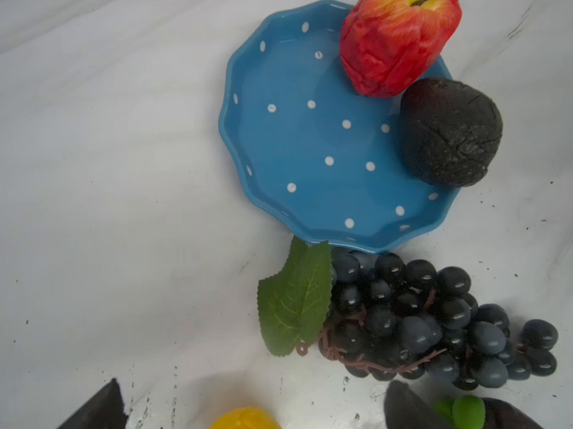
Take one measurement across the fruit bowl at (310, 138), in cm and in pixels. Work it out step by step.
Real size ≈ 18.3 cm
Opposite edges: (257, 28), (385, 250)
Apparent size = √((385 − 257)² + (250 − 28)²) = 256 px
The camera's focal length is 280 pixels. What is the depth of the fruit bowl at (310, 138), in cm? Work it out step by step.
Distance from the camera = focal length × real size ÷ apparent size = 280 × 18.3 ÷ 256 = 20.0 cm
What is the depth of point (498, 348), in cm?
16.2
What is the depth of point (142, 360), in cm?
18.9
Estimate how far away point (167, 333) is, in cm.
19.3
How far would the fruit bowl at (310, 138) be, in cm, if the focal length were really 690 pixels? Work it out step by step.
Distance from the camera = focal length × real size ÷ apparent size = 690 × 18.3 ÷ 256 = 49.3 cm
